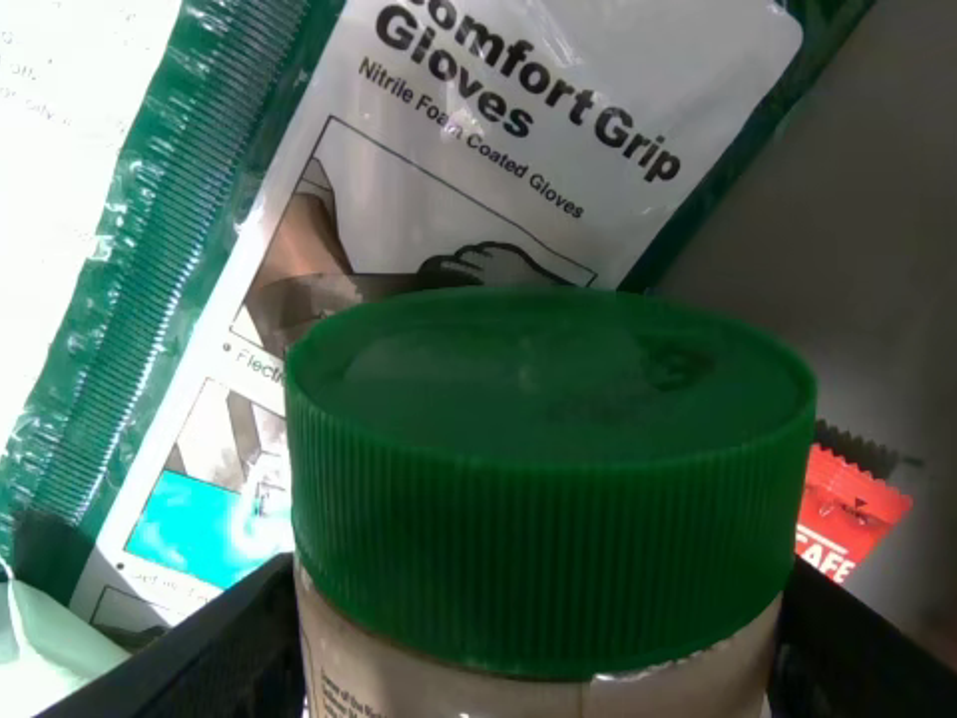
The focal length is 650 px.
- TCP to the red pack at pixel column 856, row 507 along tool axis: 27 millimeters.
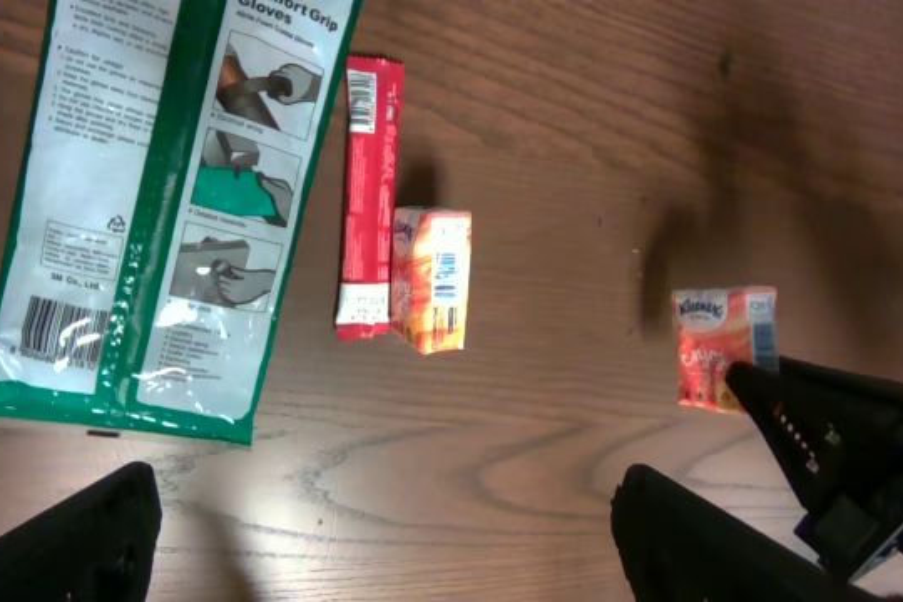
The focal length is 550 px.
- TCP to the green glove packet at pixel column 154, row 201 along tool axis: 189 millimeters.
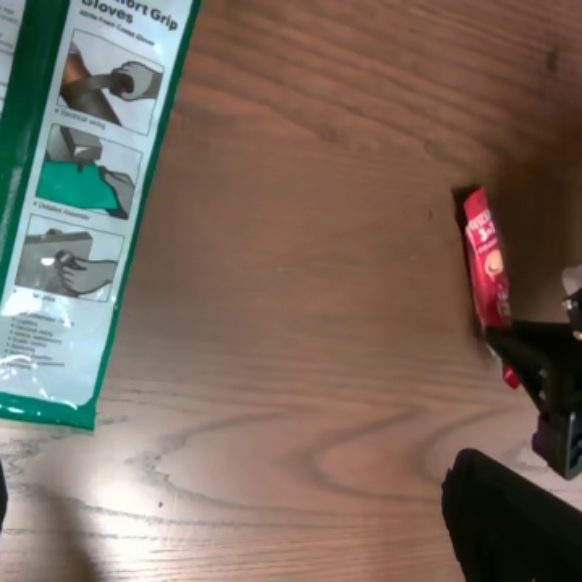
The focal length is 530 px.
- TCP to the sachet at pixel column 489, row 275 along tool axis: 266 millimeters.
